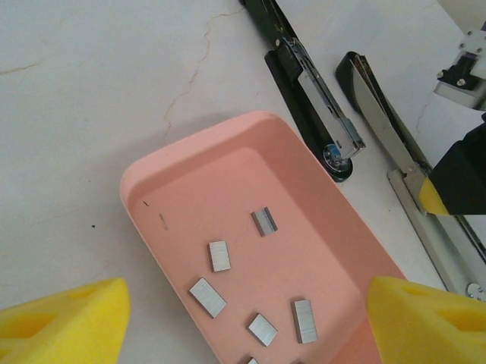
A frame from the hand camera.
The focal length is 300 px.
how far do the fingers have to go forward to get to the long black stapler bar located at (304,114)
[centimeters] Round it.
21 centimeters
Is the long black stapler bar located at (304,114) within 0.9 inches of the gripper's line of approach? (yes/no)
no
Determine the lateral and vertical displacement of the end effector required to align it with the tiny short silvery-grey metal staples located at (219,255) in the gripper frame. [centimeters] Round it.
2 centimeters to the left, 6 centimeters down
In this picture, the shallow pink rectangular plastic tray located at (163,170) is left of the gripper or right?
left
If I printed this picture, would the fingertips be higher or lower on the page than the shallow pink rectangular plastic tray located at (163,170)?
lower
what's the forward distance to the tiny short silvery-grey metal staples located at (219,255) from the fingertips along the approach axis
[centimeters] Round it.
9 centimeters
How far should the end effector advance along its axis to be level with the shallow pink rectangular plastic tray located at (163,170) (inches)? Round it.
4 inches
